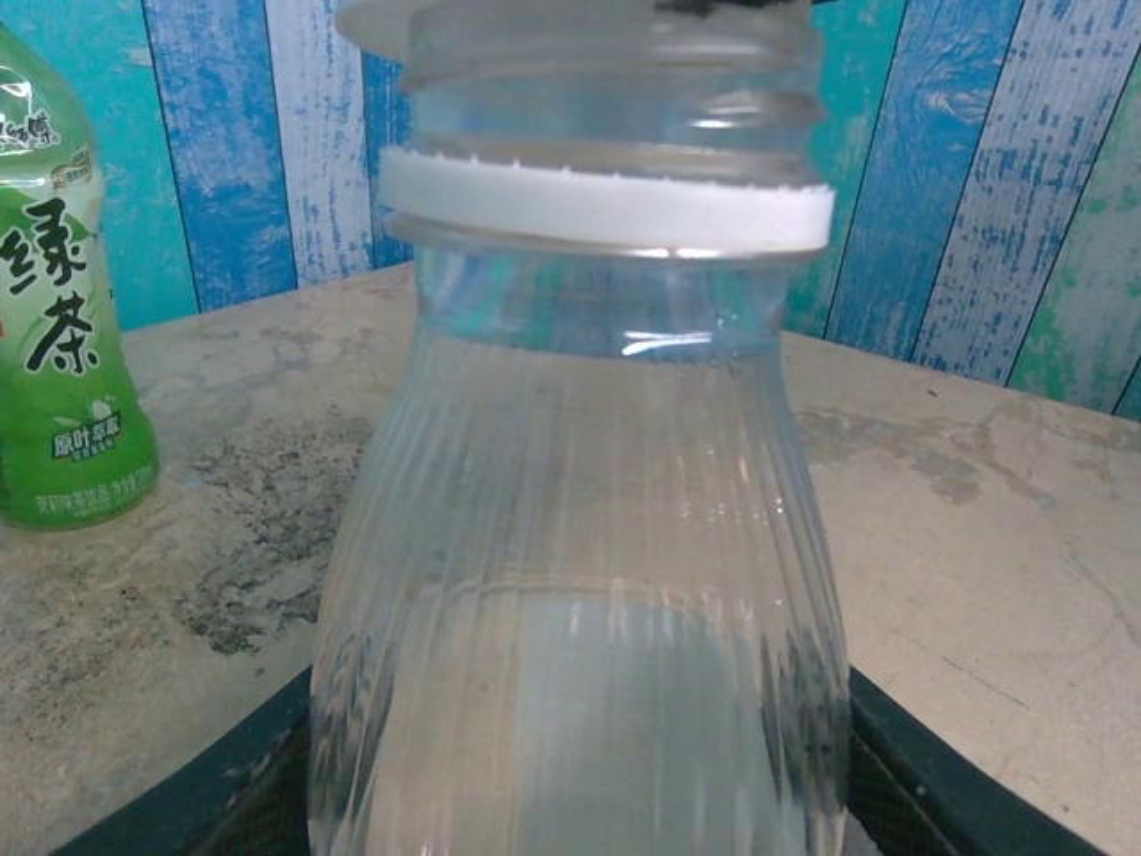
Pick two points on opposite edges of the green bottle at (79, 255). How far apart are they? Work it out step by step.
Physical span ~ 17.1 cm
Endpoints: (79, 102), (79, 525)
Span in the image = 525 - 102 = 423 px
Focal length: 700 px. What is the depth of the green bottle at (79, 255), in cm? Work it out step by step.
Distance = focal length * physical span / span in the image = 700 * 17.1 / 423 = 28.3 cm
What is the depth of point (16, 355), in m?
0.264
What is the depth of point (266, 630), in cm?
26.1
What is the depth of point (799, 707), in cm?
7.3
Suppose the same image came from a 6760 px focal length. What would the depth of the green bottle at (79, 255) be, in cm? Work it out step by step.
Distance = focal length * physical span / span in the image = 6760 * 17.1 / 423 = 273.3 cm
